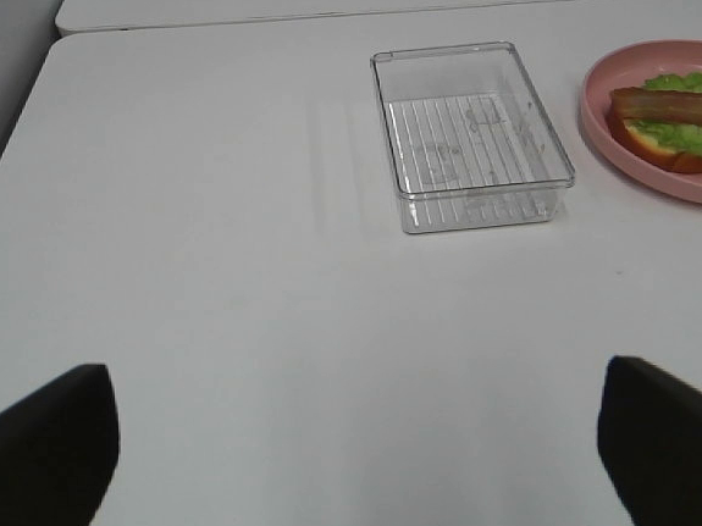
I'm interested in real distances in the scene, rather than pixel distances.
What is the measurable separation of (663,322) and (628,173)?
0.469 feet

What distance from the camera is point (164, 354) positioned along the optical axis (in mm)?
414

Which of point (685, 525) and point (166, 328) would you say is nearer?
point (685, 525)

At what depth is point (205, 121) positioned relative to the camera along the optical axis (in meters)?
0.574

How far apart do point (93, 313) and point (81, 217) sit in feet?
0.331

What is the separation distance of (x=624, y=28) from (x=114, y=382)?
616mm

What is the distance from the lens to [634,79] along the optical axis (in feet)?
1.908

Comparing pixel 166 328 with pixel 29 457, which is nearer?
pixel 29 457

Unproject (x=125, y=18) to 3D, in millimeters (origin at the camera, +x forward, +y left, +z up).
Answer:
(695, 260, 281)

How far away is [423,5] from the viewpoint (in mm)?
698

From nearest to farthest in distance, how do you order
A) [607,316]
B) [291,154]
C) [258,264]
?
[607,316], [258,264], [291,154]

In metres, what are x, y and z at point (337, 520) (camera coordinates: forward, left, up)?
(0.343, 0.007, -0.144)

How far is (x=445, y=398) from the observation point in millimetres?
388

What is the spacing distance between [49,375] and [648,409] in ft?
1.299

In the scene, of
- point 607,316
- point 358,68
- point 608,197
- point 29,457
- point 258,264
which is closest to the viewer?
point 29,457

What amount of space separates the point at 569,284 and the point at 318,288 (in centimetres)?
18.4

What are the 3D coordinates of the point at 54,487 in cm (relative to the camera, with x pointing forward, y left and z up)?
(9.9, 4.7, -3.6)

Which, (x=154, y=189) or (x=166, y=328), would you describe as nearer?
(x=166, y=328)

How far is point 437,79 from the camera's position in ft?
1.897

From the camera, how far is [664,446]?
0.100 m

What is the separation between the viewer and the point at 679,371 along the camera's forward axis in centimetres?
39.4

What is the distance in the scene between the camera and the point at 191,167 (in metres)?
0.534
